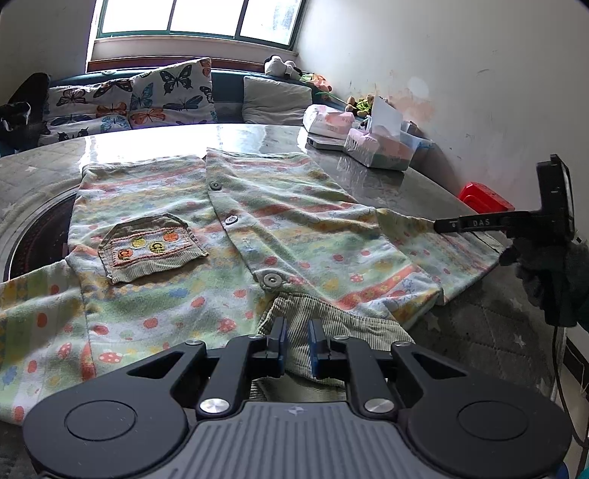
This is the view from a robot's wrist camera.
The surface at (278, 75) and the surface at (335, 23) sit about 92.5 centimetres from each other.
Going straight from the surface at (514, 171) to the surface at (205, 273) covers 183.8 centimetres.
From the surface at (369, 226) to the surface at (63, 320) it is 28.7 centimetres.
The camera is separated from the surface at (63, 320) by 12.8 centimetres.
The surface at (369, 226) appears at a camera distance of 29.3 centimetres.
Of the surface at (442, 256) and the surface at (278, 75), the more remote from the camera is the surface at (278, 75).
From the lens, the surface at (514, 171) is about 129.7 centimetres away.
